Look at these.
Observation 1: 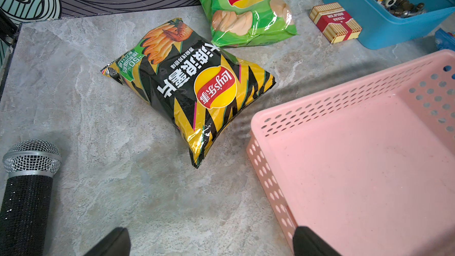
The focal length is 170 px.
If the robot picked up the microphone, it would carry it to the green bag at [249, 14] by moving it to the right in the frame.
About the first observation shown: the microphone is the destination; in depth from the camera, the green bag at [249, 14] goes closer
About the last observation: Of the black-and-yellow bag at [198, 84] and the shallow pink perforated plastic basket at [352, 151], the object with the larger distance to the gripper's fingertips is the shallow pink perforated plastic basket.
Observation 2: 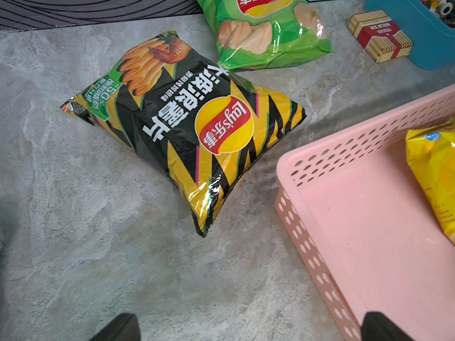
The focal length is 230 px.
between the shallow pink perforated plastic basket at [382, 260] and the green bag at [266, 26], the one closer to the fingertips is the shallow pink perforated plastic basket.
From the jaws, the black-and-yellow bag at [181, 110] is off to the left as seen in the photo.
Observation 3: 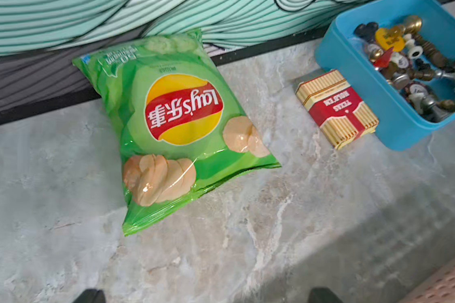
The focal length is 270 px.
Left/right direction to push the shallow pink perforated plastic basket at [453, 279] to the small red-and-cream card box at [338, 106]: left.
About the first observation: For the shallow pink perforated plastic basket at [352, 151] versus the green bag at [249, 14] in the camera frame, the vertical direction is down.
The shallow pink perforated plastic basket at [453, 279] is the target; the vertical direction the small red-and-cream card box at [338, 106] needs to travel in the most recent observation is down.
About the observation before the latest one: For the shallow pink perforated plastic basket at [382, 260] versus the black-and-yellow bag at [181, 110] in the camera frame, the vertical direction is down.
